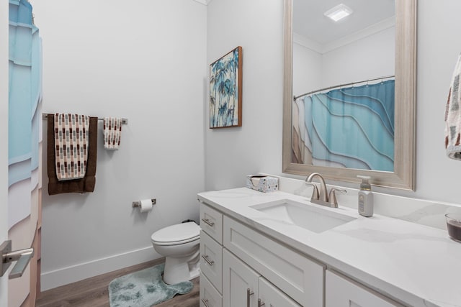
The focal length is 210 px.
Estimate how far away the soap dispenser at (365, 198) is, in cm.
89.3
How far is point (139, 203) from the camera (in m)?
1.988
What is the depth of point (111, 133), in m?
1.790
